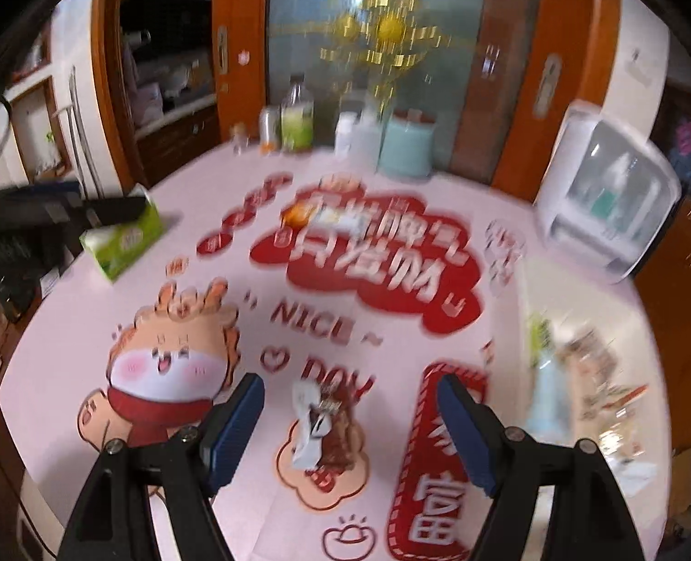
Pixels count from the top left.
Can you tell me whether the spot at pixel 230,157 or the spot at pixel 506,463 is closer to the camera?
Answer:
The spot at pixel 506,463
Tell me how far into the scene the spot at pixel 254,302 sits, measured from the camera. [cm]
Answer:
32.0 centimetres
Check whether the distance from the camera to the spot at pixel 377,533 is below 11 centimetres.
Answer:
No
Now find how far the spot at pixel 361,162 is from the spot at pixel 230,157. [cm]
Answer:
33.6 centimetres
